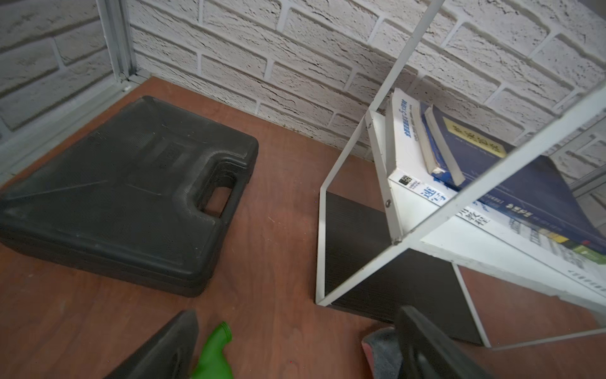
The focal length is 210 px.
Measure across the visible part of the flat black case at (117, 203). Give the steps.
Physical span ≈ 23.0 cm
Endpoints: (91, 272), (158, 99)
Span in the image = √((158 − 91)² + (272 − 99)²) = 186 px
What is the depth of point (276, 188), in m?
0.386
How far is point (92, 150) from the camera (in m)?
0.235
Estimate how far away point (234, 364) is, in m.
0.218
